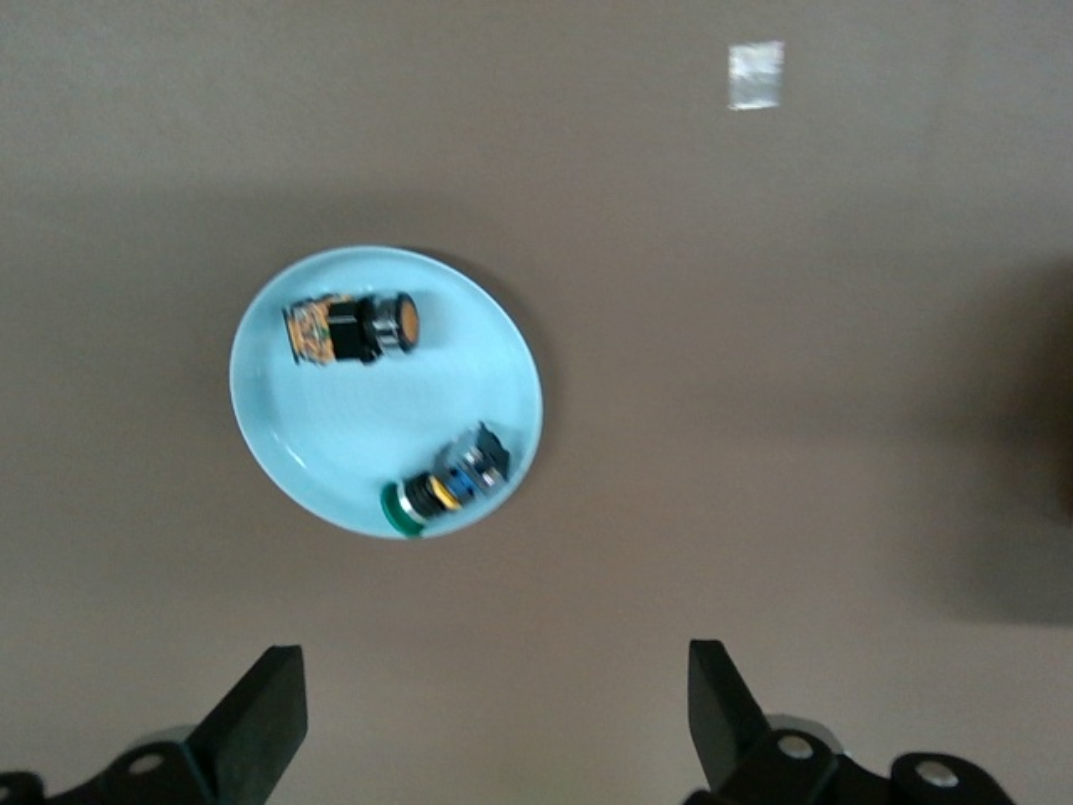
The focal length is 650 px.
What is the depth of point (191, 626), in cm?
48.1
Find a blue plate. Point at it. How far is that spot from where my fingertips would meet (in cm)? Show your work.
Where the fingertips would meet: at (500, 655), depth ~ 16.4 cm
Blue plate: at (337, 431), depth ~ 41.1 cm
Forward = object depth - fingertip depth = 41.1 - 16.4 = 24.7 cm
Right of the fingertips ~ -11.9 cm
Down from the fingertips ~ -4.8 cm
Distance = sqrt(forward**2 + right**2 + down**2) = sqrt(24.7**2 + (-11.9)**2 + (-4.8)**2) = 27.8 cm
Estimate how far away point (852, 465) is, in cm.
40.8
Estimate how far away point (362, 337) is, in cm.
35.7
